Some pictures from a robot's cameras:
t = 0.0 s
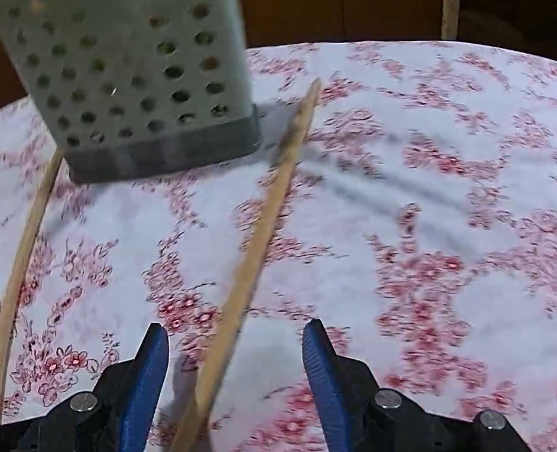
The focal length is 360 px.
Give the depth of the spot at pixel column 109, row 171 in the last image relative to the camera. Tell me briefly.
About 20.7 centimetres.
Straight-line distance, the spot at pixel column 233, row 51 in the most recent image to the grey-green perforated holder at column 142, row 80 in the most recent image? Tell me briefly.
Close to 4.8 centimetres.
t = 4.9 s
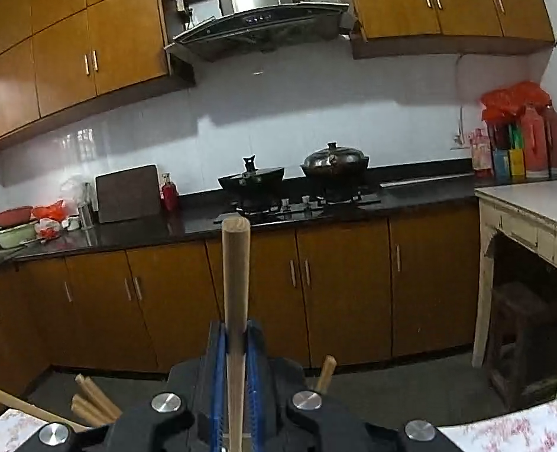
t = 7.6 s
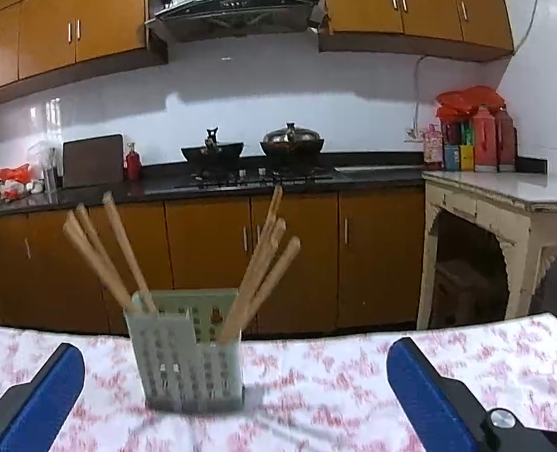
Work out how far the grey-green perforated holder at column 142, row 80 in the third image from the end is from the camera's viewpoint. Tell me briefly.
16.7 centimetres from the camera.
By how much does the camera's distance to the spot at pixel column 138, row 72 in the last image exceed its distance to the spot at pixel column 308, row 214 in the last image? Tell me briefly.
Depth difference is 38.0 centimetres.
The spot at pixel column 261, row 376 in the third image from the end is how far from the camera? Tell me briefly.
About 12.7 centimetres.
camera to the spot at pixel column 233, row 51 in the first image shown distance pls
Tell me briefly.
Looks like 16.9 centimetres.
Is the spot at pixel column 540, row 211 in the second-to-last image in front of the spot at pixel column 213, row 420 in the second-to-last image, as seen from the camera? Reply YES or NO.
NO.
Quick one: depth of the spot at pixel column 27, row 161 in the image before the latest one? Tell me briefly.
It's roughly 213.6 centimetres from the lens.
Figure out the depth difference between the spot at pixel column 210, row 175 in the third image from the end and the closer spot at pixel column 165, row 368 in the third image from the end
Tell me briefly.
About 9.7 centimetres further away.
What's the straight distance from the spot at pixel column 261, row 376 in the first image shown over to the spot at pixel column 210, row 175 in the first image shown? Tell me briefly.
Straight line: 12.0 centimetres.
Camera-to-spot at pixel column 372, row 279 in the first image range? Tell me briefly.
It's about 15.1 centimetres away.
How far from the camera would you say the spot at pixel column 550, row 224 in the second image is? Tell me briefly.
About 79.9 centimetres from the camera.
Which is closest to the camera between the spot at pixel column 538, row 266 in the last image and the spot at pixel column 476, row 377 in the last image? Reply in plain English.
Looks like the spot at pixel column 476, row 377 in the last image.
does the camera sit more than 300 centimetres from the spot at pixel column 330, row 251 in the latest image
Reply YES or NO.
NO.
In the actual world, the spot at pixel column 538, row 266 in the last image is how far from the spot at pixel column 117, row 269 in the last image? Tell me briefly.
The distance is about 169.5 centimetres.
